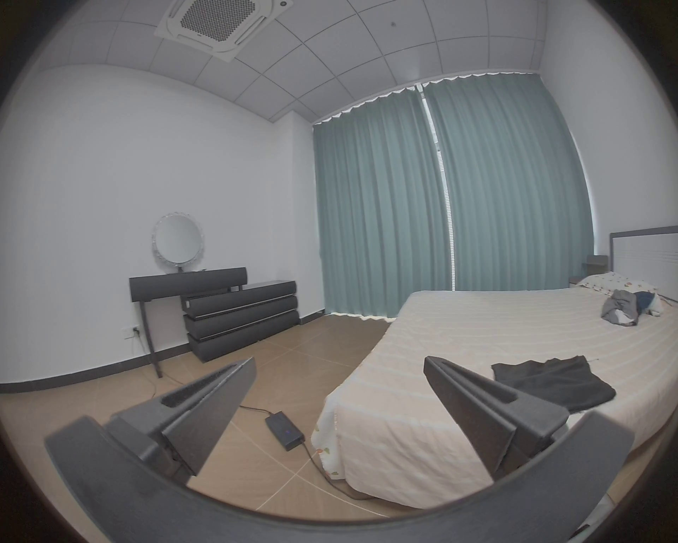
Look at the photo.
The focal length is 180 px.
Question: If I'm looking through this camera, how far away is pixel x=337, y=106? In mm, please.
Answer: 2056

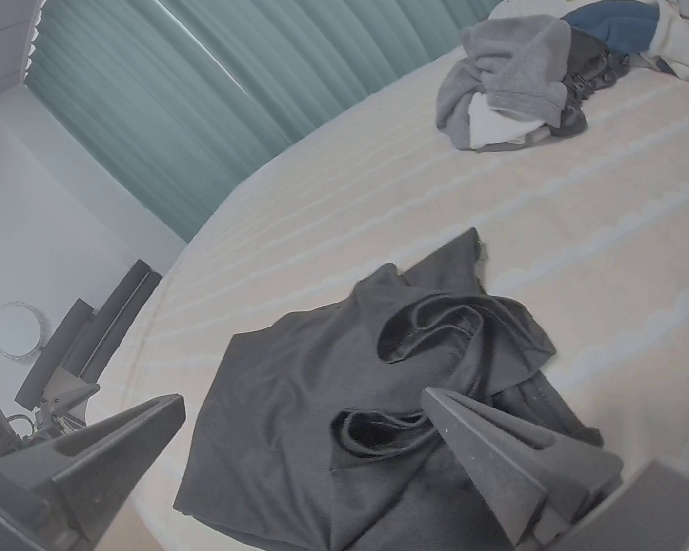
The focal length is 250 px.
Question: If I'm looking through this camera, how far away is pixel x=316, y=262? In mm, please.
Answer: 338

